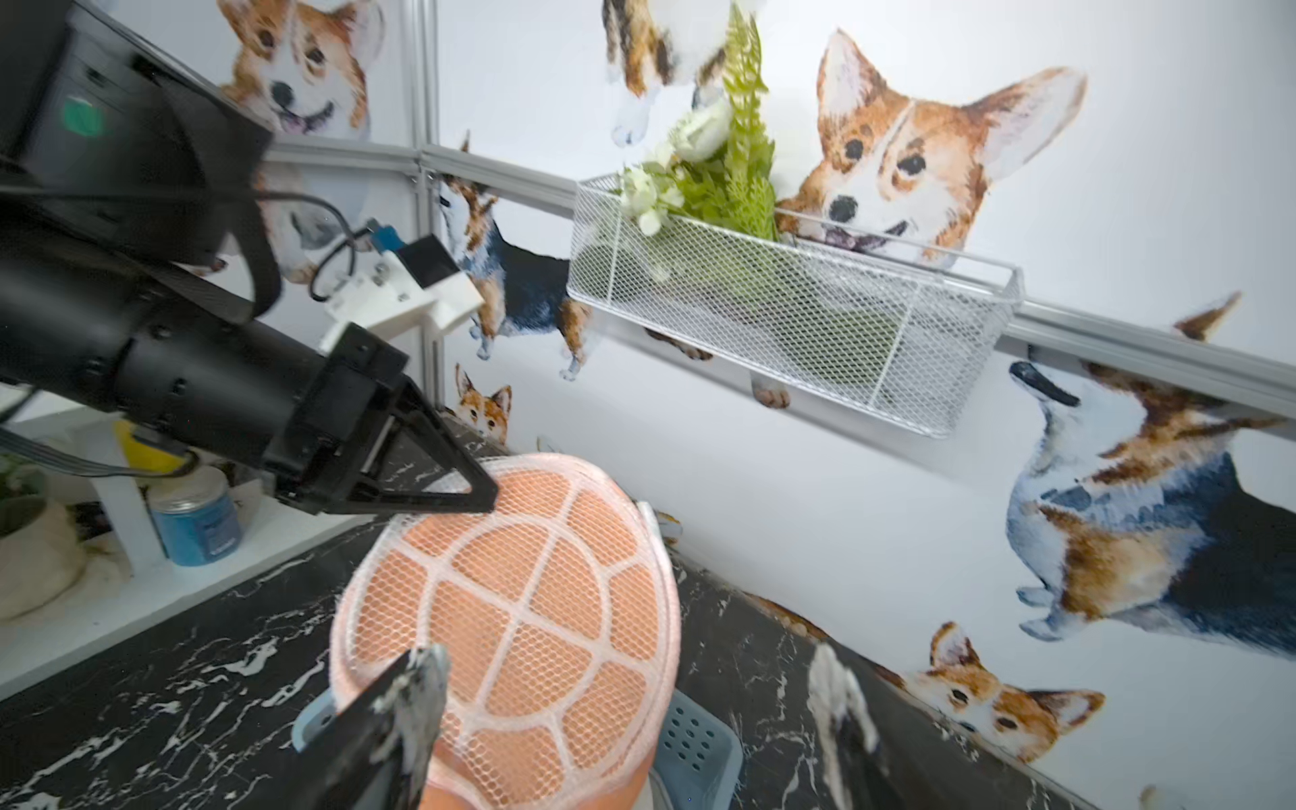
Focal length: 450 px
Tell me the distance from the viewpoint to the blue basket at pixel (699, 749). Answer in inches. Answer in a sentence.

From where the picture was taken, the blue basket at pixel (699, 749) is about 16.2 inches away.

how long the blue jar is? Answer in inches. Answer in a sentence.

Measured end to end, the blue jar is approximately 3.7 inches.

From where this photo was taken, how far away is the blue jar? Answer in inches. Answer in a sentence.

The depth of the blue jar is 19.1 inches.

